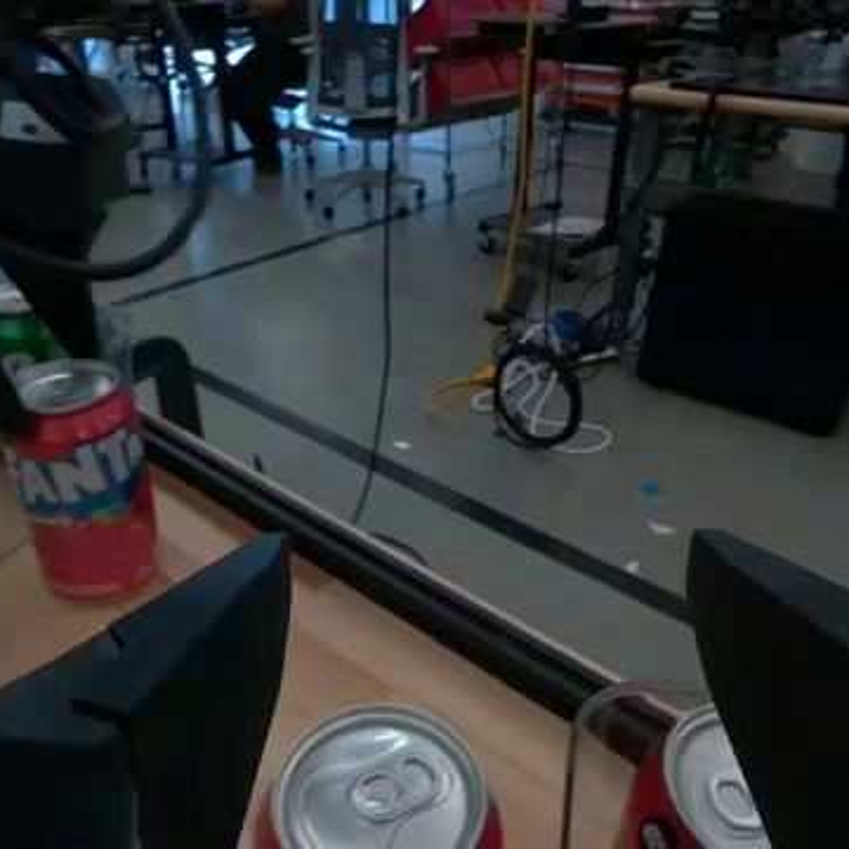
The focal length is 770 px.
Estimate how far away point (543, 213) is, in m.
3.667
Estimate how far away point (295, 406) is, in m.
2.398
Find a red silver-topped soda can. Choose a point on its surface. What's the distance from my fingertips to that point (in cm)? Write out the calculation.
Where the fingertips would meet: at (477, 563), depth ≈ 10.9 cm
Red silver-topped soda can: at (380, 788), depth ≈ 19.6 cm
Ahead = object depth - fingertip depth = 19.6 - 10.9 = 8.7 cm
Right of the fingertips ≈ -1.6 cm
Down from the fingertips ≈ 7.3 cm
Total distance = √(ahead² + right² + down²) = √(8.7² + (-1.6)² + 7.3²) = 11.5 cm
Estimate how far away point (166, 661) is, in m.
0.068
